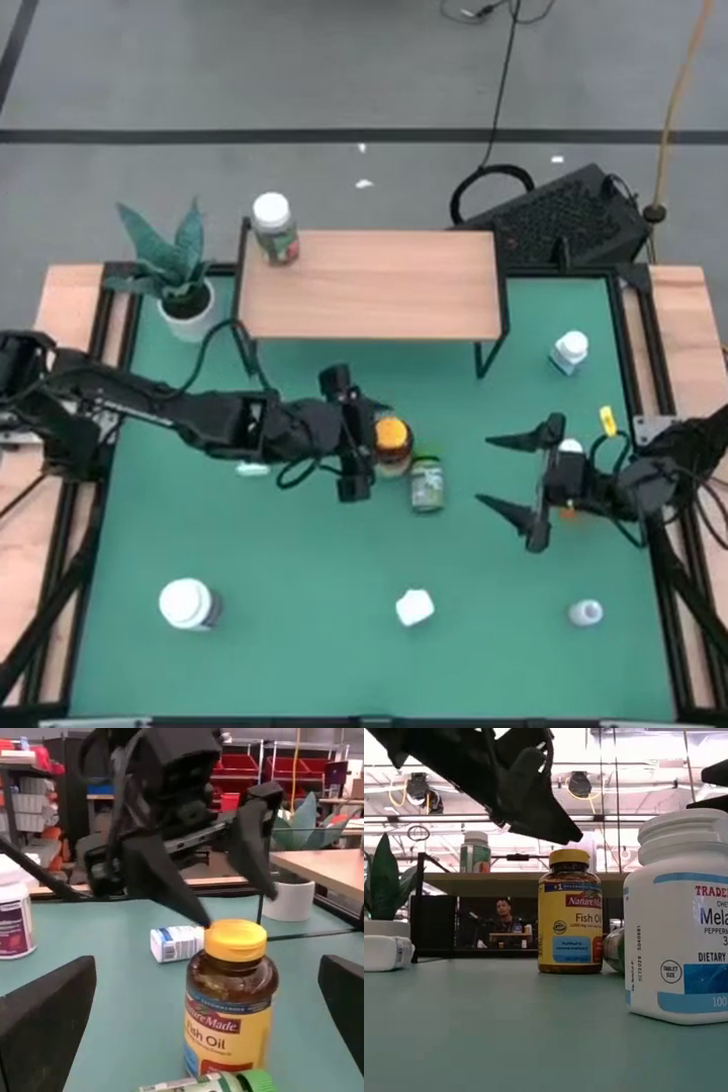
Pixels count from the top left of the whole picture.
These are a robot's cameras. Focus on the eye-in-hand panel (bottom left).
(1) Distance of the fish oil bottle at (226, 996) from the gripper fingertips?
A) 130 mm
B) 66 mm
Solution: A) 130 mm
